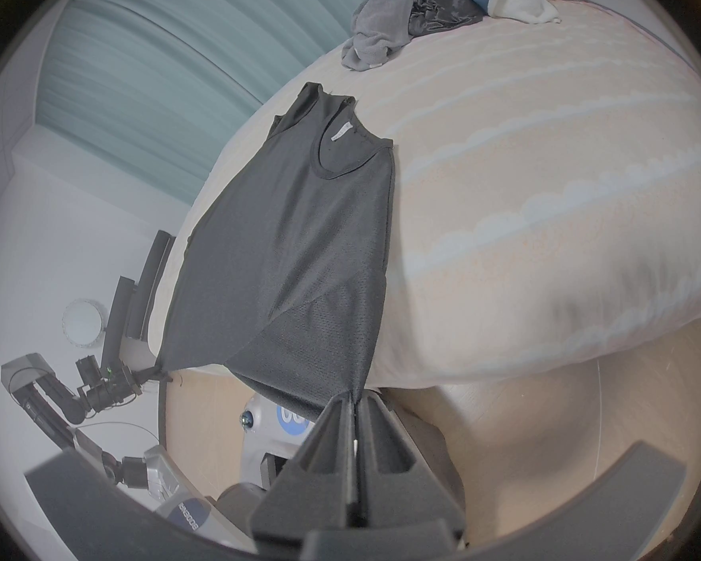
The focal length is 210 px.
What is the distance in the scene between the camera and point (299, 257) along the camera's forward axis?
0.582 ft

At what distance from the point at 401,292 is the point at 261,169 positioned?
36.7cm

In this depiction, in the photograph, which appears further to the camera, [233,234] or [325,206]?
[233,234]

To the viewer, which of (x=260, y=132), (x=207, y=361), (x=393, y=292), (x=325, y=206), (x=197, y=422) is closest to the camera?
(x=393, y=292)

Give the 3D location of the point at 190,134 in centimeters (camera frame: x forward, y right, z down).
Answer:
(132.1, -142.8, -132.5)

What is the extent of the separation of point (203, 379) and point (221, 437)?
46.1 cm

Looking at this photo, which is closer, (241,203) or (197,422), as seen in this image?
(241,203)

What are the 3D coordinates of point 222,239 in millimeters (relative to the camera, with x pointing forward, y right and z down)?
(337, -234, -76)

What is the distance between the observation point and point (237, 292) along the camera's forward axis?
244 mm

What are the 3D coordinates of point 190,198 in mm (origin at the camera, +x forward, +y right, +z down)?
(2046, -1970, -1019)

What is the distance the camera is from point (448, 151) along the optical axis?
5.27 inches

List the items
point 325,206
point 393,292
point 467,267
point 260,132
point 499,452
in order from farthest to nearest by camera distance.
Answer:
1. point 260,132
2. point 499,452
3. point 325,206
4. point 393,292
5. point 467,267

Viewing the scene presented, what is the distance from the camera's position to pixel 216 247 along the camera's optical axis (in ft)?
1.123

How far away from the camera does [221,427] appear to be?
0.869m

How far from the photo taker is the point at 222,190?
51.4 centimetres

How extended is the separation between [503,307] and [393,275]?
0.065 m

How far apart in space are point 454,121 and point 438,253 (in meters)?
0.130

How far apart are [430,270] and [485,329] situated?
0.044 metres

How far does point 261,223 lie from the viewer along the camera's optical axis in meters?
0.259

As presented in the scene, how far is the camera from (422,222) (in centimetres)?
12.8

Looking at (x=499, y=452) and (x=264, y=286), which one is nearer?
(x=264, y=286)

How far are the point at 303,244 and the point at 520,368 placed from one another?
185mm

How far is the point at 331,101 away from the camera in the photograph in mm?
290
